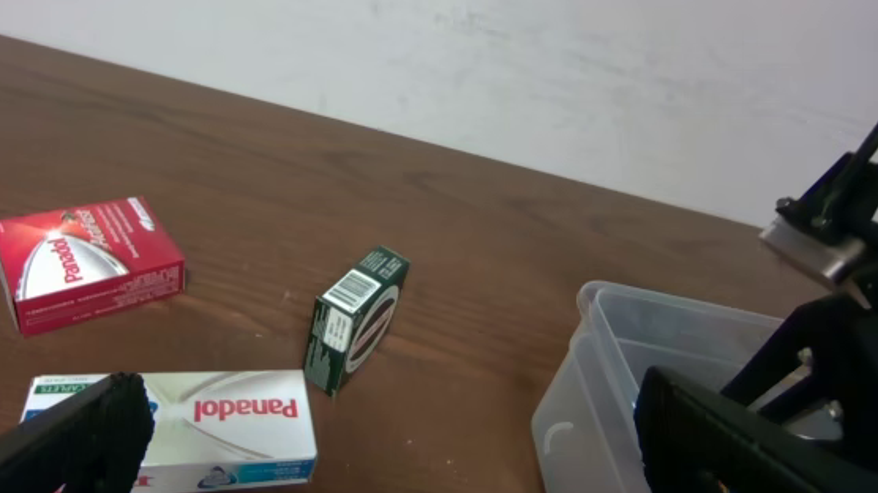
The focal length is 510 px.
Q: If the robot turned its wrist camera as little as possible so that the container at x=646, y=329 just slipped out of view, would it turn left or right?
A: Left
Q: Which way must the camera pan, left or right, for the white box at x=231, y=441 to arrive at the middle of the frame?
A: Left
